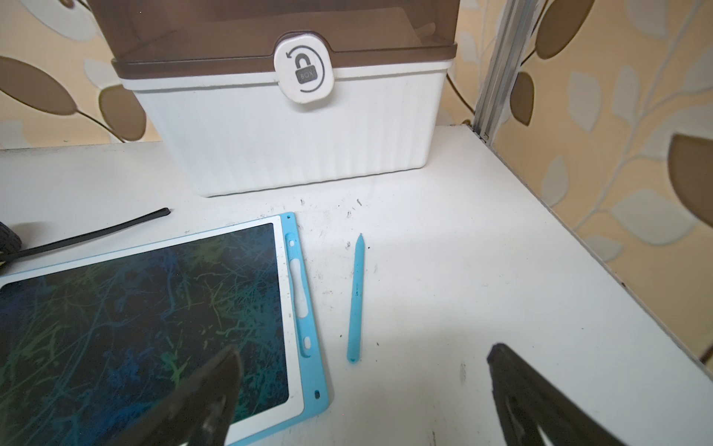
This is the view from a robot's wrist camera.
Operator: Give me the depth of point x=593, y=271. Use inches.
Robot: ~9 in
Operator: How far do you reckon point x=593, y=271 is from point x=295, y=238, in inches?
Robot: ~11 in
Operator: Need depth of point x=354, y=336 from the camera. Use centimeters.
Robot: ~19 cm
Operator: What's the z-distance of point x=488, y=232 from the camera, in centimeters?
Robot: ~27 cm
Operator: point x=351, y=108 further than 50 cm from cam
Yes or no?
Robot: No
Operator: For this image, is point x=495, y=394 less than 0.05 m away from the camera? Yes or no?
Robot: No
